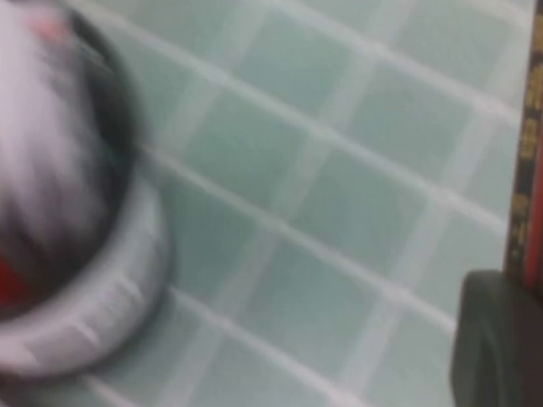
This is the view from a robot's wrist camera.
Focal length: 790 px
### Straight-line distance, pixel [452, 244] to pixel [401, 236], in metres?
0.02 m

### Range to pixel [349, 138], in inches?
13 in

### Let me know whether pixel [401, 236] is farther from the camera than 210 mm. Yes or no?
Yes

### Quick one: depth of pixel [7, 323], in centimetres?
20 cm

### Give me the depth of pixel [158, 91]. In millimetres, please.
332 mm

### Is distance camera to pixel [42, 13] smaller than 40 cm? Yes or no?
Yes

